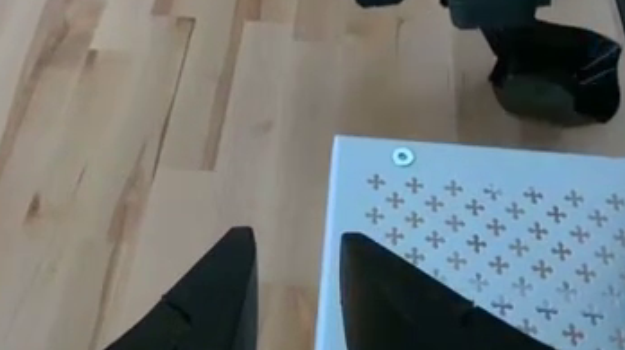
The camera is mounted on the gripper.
how far do the fingers have to go forward to get to the white perforated board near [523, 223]
In cm, please. Tell me briefly.
=> About 11.2 centimeters.
do i go right to grab the white perforated board?
=> Yes
